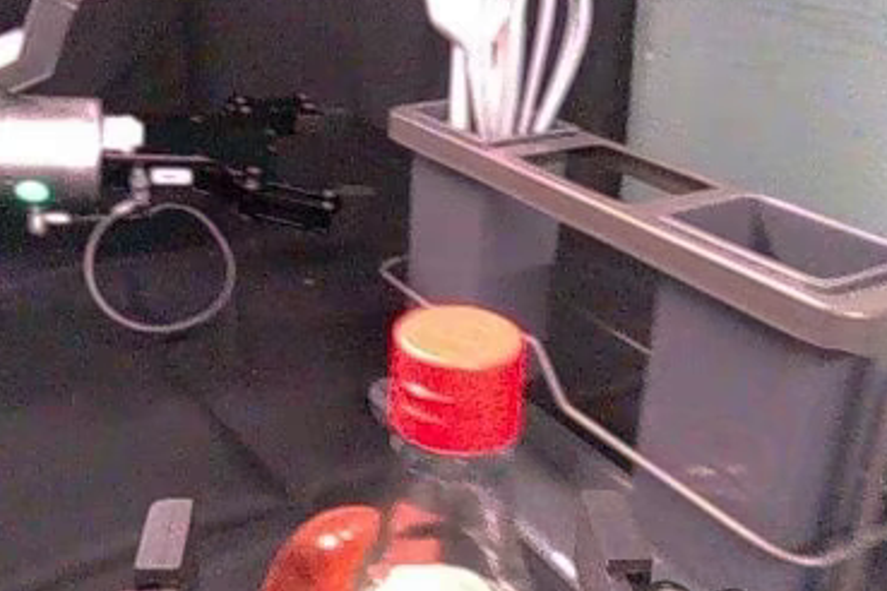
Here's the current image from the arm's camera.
- Ignore everything else; how wide is the red cap in millimetres? Roughly is fine.
- I'd estimate 29 mm.
- Depth estimate for the red cap, please. Report lengths in millimetres. Roughly is fine.
- Roughly 206 mm from the viewpoint.
